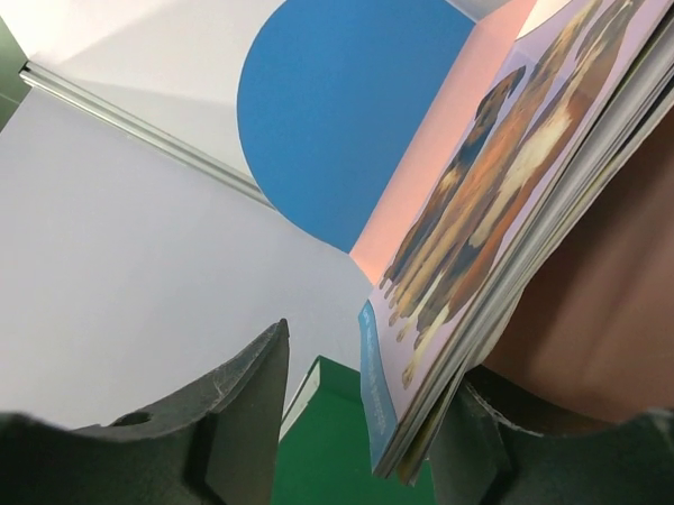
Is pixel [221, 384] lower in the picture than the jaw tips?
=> Yes.
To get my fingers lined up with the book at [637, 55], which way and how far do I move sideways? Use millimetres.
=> 54 mm right.
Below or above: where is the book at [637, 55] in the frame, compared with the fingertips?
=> Above.
